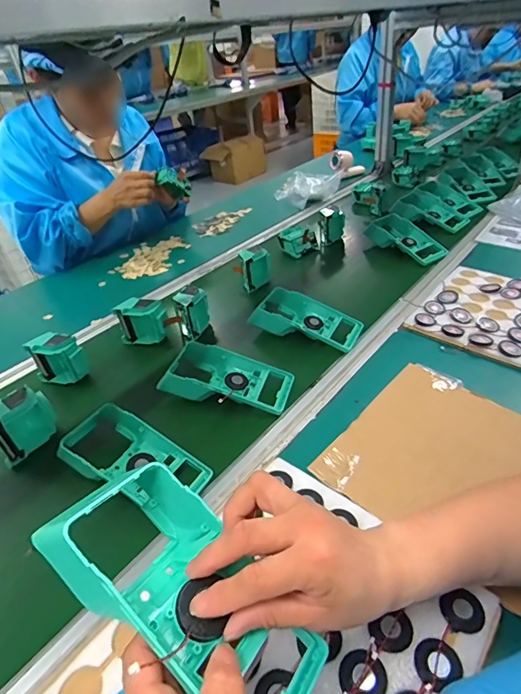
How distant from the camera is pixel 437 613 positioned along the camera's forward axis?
1.116 ft

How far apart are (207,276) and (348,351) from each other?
1.358 feet

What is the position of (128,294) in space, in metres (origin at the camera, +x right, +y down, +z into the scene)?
(-0.311, -0.124, 1.020)

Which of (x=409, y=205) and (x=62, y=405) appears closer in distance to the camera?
(x=62, y=405)

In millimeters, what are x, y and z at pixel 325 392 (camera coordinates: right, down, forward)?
(96, 66, 622)

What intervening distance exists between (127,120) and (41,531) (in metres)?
1.155

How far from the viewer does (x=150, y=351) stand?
78.8 cm

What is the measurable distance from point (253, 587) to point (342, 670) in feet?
0.473

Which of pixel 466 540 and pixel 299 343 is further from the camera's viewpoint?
pixel 299 343

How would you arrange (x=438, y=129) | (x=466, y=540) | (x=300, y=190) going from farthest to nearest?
(x=438, y=129)
(x=300, y=190)
(x=466, y=540)

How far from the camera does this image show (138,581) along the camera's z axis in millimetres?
286

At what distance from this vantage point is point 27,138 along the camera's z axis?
3.286ft

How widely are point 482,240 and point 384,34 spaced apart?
0.789 metres

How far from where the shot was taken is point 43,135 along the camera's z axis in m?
1.020

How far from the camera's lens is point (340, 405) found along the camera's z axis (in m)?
0.596

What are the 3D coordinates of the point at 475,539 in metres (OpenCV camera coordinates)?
(0.163, 0.145, 0.312)

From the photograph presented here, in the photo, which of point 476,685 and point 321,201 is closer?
point 476,685

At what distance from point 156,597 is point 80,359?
484mm

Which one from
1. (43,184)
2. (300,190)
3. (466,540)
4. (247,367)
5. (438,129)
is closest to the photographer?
(466,540)

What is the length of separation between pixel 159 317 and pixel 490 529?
0.584 meters

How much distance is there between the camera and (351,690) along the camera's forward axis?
30.4cm

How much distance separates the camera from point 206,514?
0.298 metres

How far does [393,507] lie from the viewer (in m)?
0.461
